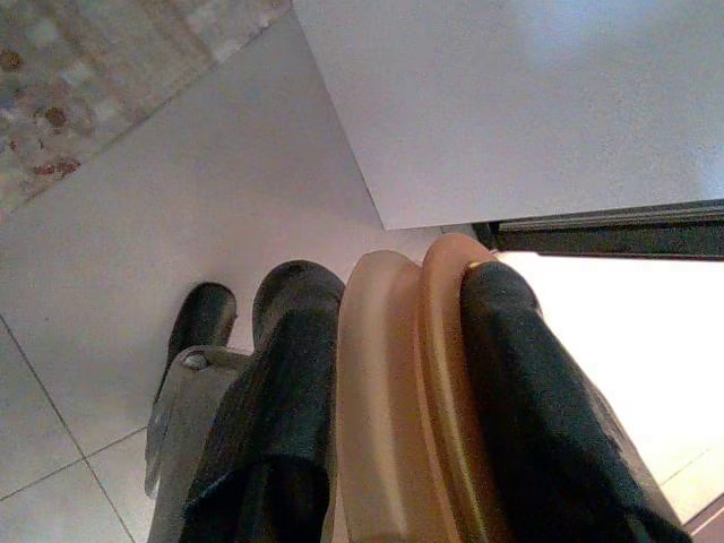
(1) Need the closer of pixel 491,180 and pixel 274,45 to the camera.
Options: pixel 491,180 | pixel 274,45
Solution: pixel 491,180
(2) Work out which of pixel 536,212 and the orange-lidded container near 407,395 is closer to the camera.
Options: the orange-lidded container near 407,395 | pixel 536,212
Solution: the orange-lidded container near 407,395
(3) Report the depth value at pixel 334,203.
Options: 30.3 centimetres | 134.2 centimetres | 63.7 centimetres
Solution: 63.7 centimetres
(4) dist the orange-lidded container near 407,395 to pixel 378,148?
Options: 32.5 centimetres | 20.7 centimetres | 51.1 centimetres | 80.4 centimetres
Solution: 51.1 centimetres
